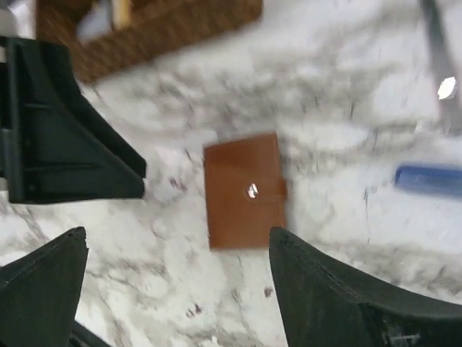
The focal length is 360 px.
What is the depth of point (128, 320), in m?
0.419
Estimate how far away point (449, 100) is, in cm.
26.8
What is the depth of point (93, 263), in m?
0.456
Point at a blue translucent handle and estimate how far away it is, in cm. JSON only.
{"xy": [444, 180], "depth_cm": 26.4}
